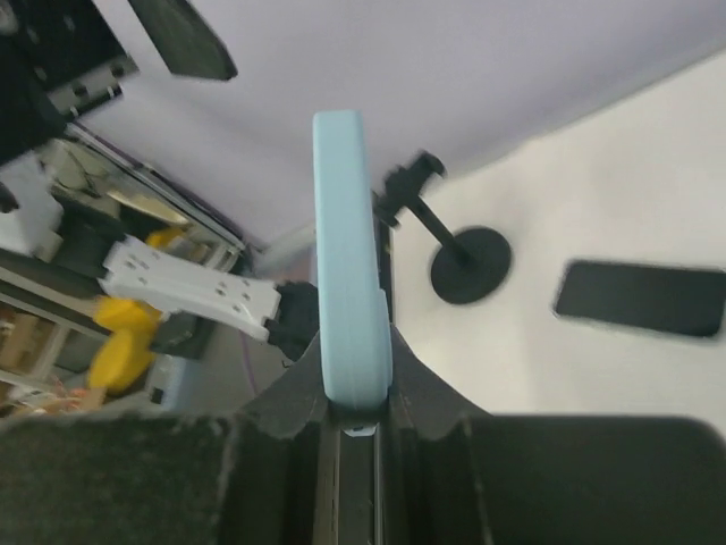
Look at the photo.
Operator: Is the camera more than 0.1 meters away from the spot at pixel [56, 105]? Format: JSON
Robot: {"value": true}
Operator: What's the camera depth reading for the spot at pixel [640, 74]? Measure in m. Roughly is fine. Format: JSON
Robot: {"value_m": 0.57}
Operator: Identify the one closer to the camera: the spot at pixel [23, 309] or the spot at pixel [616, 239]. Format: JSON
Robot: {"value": "spot at pixel [616, 239]"}
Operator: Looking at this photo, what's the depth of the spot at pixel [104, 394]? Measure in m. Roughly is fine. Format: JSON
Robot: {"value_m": 2.02}
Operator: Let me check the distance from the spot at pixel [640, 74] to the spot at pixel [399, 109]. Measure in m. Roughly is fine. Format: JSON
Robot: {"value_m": 0.31}
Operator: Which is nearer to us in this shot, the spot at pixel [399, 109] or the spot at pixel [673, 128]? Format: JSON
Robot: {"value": "spot at pixel [673, 128]"}
